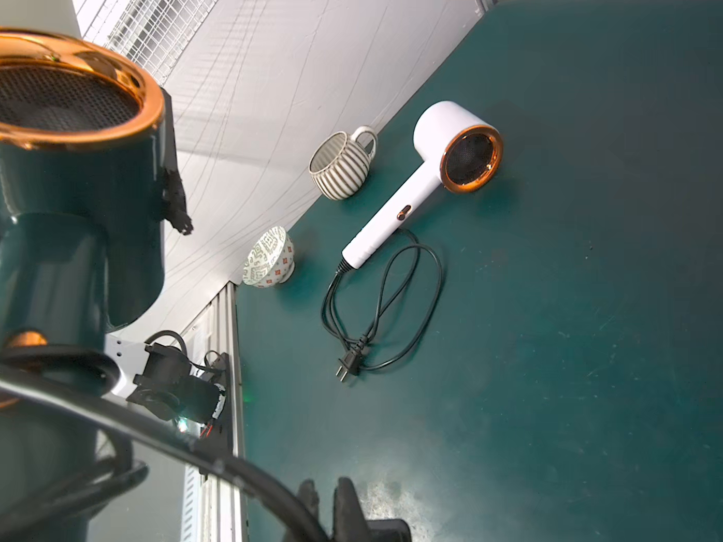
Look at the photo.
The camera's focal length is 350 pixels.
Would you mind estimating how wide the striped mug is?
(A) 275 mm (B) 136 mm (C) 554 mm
B
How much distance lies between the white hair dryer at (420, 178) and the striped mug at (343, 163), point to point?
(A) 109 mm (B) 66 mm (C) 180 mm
C
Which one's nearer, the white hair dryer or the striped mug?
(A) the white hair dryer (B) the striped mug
A
